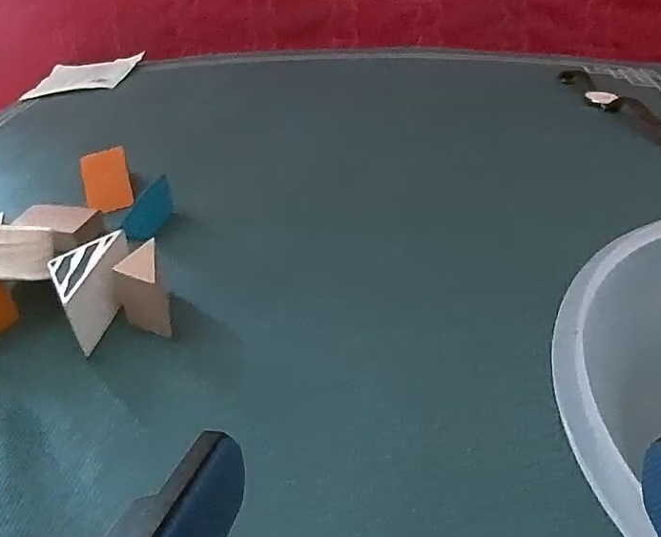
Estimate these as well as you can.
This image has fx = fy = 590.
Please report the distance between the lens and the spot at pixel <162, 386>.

Approx. 22.2 cm

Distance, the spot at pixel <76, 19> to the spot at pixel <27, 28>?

Approx. 9.8 cm

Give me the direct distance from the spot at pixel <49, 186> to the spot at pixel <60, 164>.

Approx. 4.1 cm

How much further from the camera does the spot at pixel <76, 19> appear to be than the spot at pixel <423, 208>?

Approx. 38.4 cm

